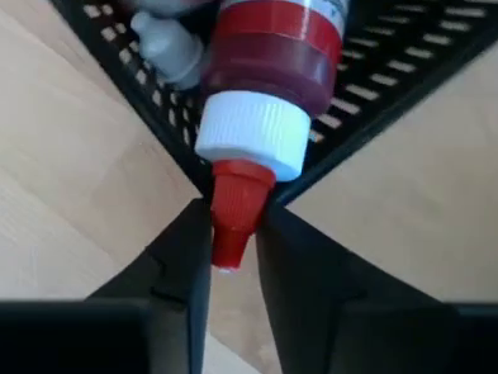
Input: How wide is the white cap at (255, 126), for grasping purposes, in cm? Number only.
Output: 1.6
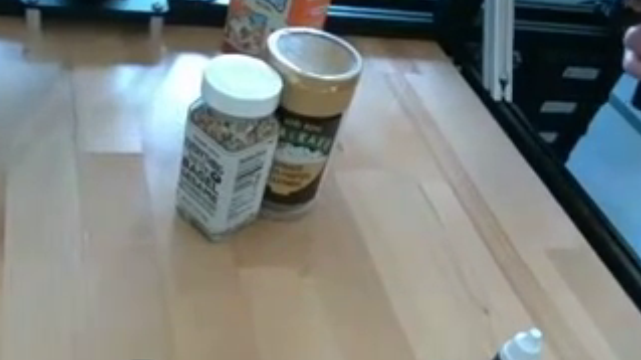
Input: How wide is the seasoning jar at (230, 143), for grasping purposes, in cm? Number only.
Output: 5.1
